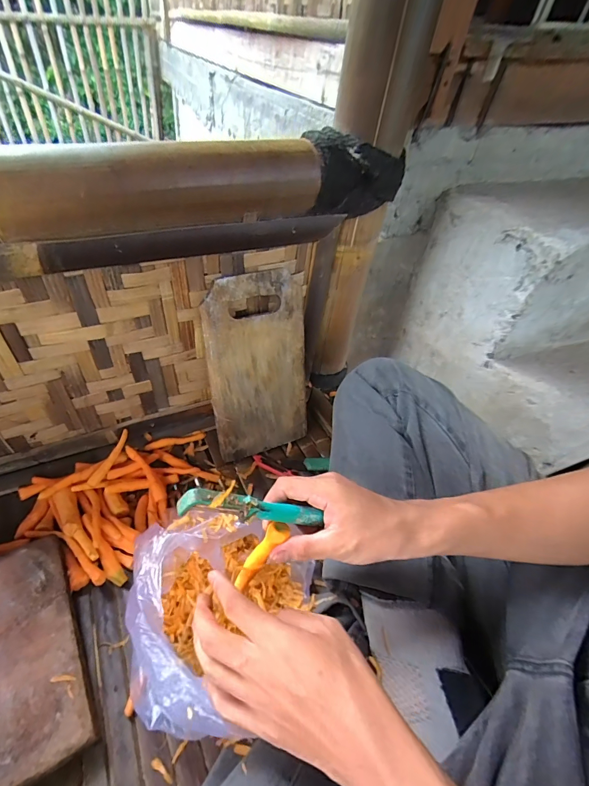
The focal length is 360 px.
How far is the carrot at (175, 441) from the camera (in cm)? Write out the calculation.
Endpoints: (144, 447), (205, 435)
Actual span ≈ 10.6 cm
Apparent span = √((205 − 144)² + (447 − 435)²) = 62 px
Depth = focal length × actual span / apparent span = 360 × 10.6 / 62 = 61.5 cm
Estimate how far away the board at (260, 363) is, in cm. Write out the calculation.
Endpoints: (246, 273), (267, 450)
Actual span ≈ 27.2 cm
Apparent span = √((267 − 246)² + (450 − 273)²) = 178 px
Depth = focal length × actual span / apparent span = 360 × 27.2 / 178 = 55.0 cm
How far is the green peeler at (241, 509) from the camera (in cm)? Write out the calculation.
Endpoints: (178, 500), (323, 512)
Actual span ≈ 11.6 cm
Apparent span = √((323 − 178)² + (512 − 500)²) = 145 px
Depth = focal length × actual span / apparent span = 360 × 11.6 / 145 = 28.8 cm
